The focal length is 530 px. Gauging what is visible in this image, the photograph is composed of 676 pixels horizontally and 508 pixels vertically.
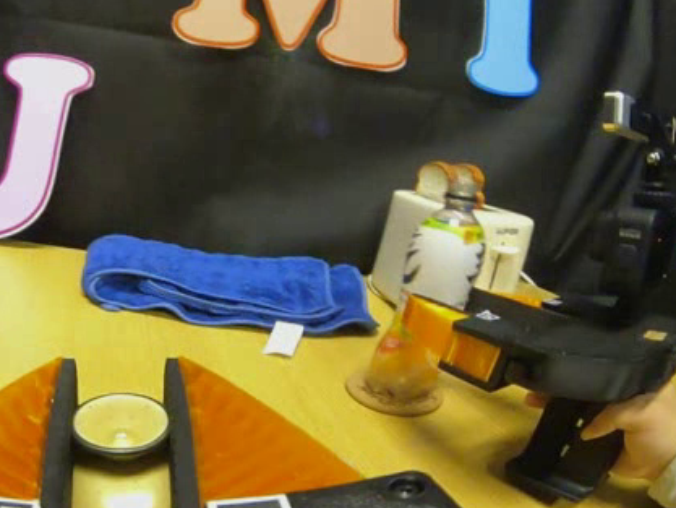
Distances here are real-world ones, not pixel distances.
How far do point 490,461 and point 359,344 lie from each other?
0.223 meters

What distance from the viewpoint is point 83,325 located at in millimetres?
431

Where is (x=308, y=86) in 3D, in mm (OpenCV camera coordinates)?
(-30, -234, 623)

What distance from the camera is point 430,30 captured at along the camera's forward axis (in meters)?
0.656

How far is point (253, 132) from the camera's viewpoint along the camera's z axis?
629mm

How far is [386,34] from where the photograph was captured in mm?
625

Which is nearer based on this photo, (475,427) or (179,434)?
(179,434)

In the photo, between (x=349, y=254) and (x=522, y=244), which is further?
(x=349, y=254)

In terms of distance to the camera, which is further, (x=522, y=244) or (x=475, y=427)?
(x=522, y=244)

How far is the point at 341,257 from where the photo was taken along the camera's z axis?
73.3cm

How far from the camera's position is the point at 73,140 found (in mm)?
554

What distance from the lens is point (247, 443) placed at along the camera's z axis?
12.2 cm

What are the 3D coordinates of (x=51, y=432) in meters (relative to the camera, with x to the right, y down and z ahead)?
(-0.063, 0.054, 0.108)

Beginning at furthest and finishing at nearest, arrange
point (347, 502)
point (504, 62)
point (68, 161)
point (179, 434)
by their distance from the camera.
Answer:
point (504, 62)
point (68, 161)
point (179, 434)
point (347, 502)

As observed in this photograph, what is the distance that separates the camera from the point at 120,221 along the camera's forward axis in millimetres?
622

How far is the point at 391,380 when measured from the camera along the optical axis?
42.1cm

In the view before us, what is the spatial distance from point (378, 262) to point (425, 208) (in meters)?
0.132

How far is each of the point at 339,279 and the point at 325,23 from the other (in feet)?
1.192

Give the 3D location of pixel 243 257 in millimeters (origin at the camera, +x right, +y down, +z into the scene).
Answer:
(-119, 5, 660)

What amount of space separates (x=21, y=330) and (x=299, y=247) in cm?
39.7

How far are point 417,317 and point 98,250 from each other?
37.1 cm

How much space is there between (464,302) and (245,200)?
0.381 meters

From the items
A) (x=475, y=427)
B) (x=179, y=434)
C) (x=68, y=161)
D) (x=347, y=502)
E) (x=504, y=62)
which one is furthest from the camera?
(x=504, y=62)
